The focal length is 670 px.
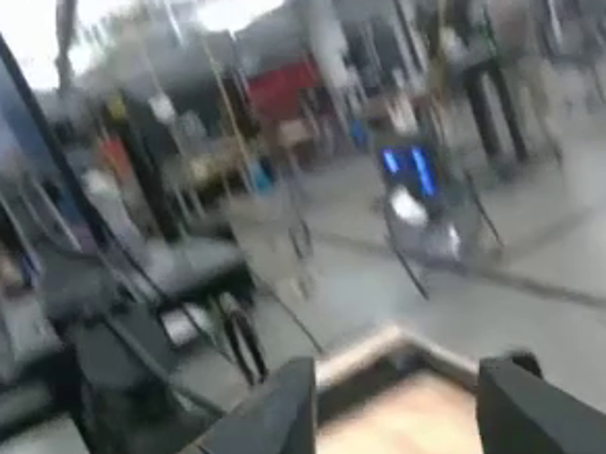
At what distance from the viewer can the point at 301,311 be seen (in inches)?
152.29

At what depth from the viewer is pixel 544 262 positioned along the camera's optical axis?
3.303 m

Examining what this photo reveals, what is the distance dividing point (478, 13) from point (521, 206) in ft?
4.744

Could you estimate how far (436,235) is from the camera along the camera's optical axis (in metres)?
3.682

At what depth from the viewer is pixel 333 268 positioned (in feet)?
14.426

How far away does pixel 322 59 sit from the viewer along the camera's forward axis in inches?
188.14

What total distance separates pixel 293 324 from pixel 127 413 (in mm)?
3159

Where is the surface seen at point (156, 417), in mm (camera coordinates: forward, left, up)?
(517, 112, -148)

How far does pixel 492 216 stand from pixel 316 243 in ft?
4.387

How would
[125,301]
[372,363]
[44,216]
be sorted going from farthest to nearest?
[372,363]
[44,216]
[125,301]

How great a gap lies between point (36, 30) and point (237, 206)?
168.0 cm

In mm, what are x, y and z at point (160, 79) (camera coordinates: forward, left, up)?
(4587, 939, 975)

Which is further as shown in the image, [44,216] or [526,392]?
[44,216]

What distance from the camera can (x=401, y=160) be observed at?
4.072m

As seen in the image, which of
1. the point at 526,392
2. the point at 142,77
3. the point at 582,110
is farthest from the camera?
the point at 582,110

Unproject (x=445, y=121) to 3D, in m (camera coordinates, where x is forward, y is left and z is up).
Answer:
(4.853, -1.028, 0.756)

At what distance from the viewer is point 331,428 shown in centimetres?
82.2

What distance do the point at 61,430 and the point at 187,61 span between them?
373.8cm

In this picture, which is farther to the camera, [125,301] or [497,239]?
[497,239]

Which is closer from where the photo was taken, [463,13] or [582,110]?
[463,13]

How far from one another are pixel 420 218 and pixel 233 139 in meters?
1.641

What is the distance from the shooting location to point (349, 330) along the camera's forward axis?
338.3 centimetres

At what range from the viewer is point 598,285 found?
284.2cm
